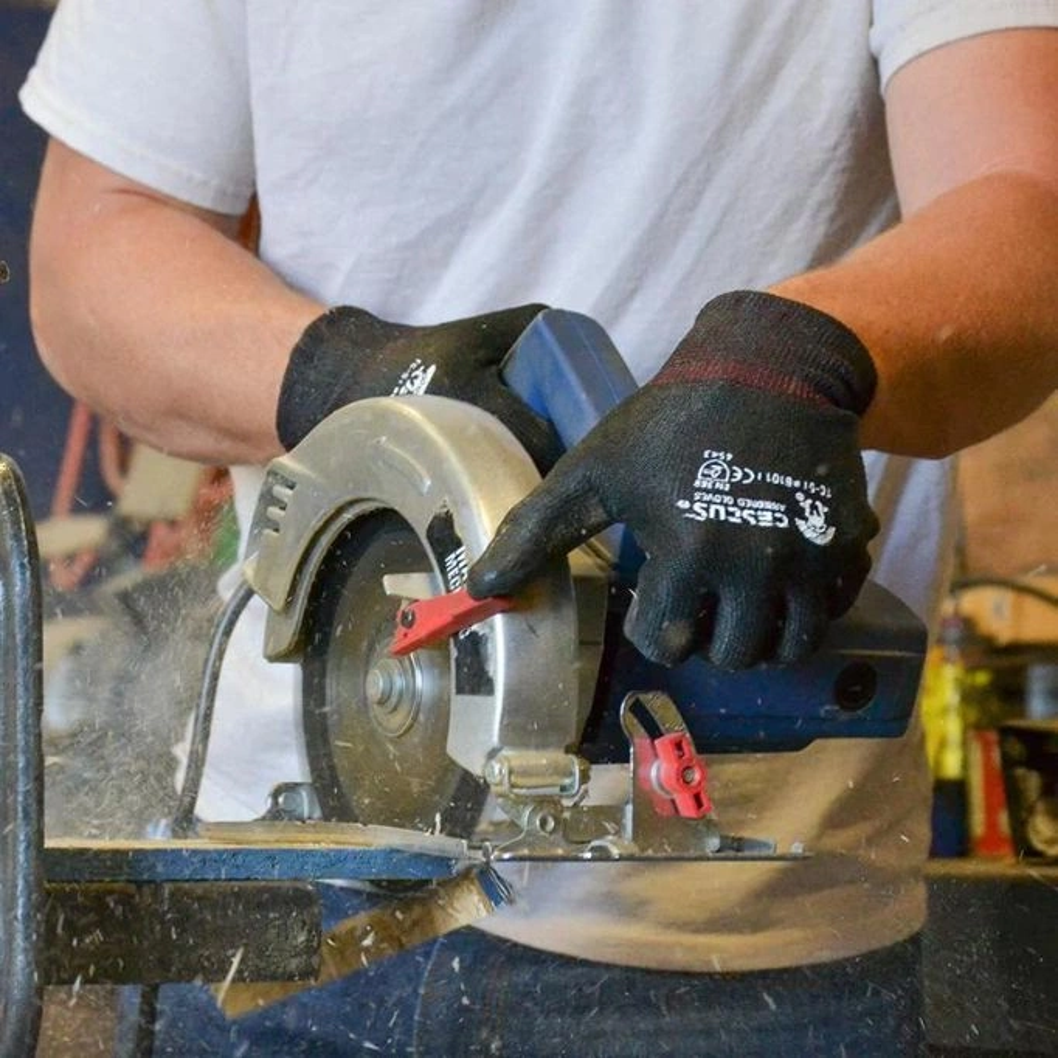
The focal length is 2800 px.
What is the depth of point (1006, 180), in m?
1.341
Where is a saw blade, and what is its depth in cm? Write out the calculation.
Position in the image: (380, 694)
Opposite edges: (352, 523), (402, 824)
Apparent size = √((402 - 352)² + (824 - 523)²) = 305 px
Physical size ≈ 13.9 cm
Depth = focal length · physical size / apparent size = 2800 · 13.9 / 305 = 127.6 cm
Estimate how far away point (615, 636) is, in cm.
116.6
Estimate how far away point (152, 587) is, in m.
1.750
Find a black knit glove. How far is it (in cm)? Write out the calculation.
Position in the image: (720, 487)
Opposite edges: (627, 633), (857, 338)
Apparent size = √((857 - 627)² + (633 - 338)²) = 374 px
Physical size ≈ 14.9 cm
Depth = focal length · physical size / apparent size = 2800 · 14.9 / 374 = 111.6 cm
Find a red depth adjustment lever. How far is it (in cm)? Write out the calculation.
Position in the image: (442, 618)
Opposite edges: (393, 636), (508, 596)
Apparent size = √((508 - 393)² + (636 - 596)²) = 122 px
Physical size ≈ 5.1 cm
Depth = focal length · physical size / apparent size = 2800 · 5.1 / 122 = 117.0 cm
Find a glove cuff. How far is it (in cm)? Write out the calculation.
Position in the image: (774, 351)
Opposite edges: (686, 337), (874, 368)
Apparent size = √((874 - 686)² + (368 - 337)²) = 191 px
Physical size ≈ 7.8 cm
Depth = focal length · physical size / apparent size = 2800 · 7.8 / 191 = 114.3 cm
